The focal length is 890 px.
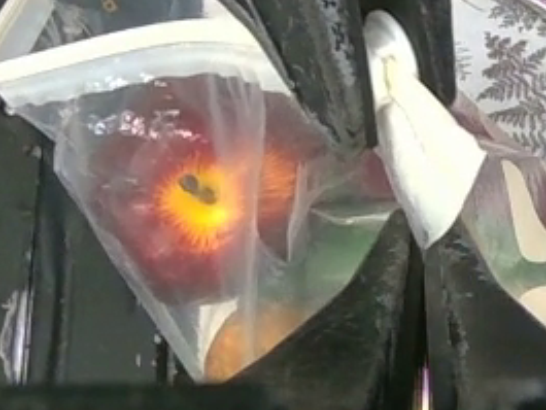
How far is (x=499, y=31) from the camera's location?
1.463 ft

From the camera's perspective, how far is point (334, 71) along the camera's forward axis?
13.9 centimetres

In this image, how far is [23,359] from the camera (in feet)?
1.401

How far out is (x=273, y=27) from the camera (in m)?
0.151

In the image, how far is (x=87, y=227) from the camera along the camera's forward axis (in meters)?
0.447

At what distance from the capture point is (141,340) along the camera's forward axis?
42.2 centimetres

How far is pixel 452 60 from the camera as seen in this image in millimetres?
146

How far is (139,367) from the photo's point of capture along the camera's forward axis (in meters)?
0.417
